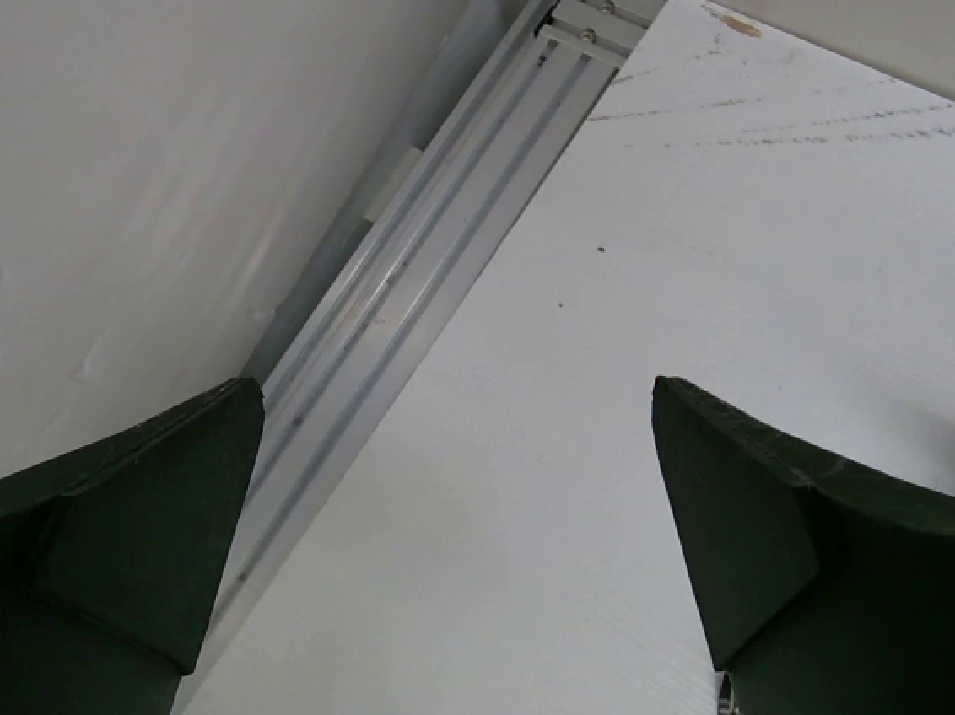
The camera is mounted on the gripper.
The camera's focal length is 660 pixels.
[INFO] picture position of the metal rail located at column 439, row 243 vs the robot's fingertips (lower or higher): higher
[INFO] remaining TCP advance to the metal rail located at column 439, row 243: 27.3 centimeters
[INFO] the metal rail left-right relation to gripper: left
